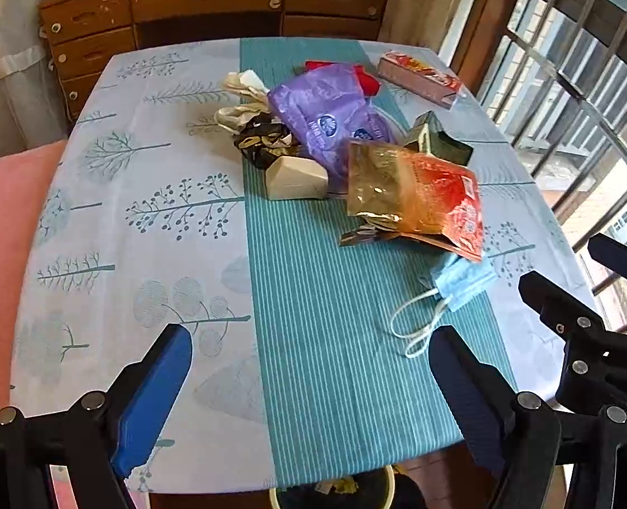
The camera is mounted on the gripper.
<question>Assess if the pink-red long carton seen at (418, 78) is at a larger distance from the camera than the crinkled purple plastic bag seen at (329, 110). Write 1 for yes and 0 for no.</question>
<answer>1</answer>
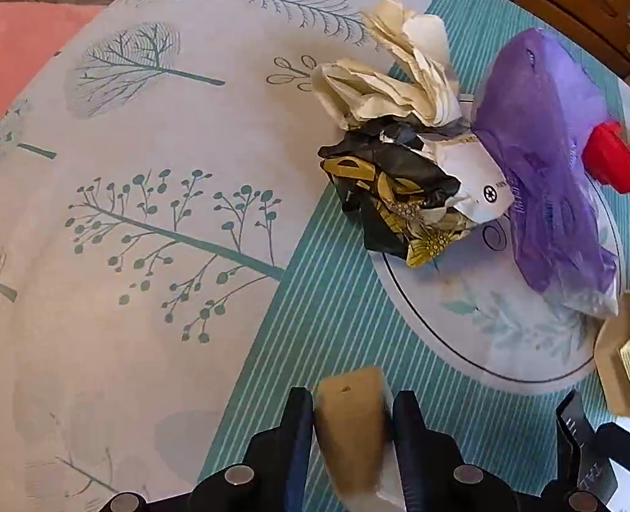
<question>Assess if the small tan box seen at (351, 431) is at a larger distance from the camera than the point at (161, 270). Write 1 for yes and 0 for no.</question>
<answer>0</answer>
